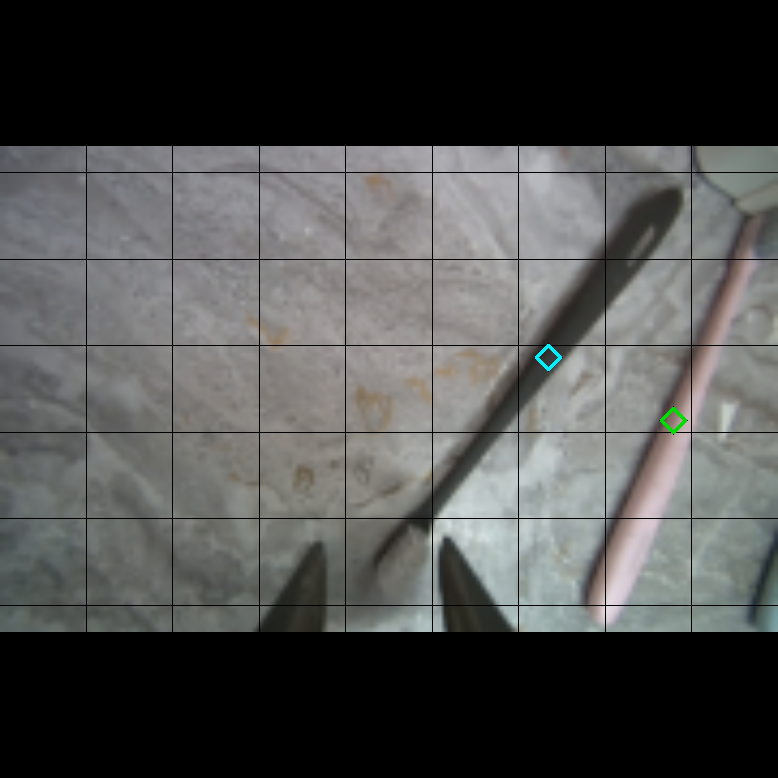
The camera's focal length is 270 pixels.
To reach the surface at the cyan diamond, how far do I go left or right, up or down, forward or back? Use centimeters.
To touch the surface at the cyan diamond, the robot must shift its gripper 6.5 cm to the right, 5.2 cm up and 4.0 cm forward.
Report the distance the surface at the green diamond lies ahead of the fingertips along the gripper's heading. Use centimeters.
The along-axis distance from the fingertips to the surface at the green diamond works out to 3.7 cm.
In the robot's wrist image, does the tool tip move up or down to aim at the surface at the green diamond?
From the wrist cam's viewpoint, getting the tool on the surface at the green diamond means going up.
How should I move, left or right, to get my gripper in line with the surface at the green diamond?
For alignment with the surface at the green diamond, the direction of travel is right.
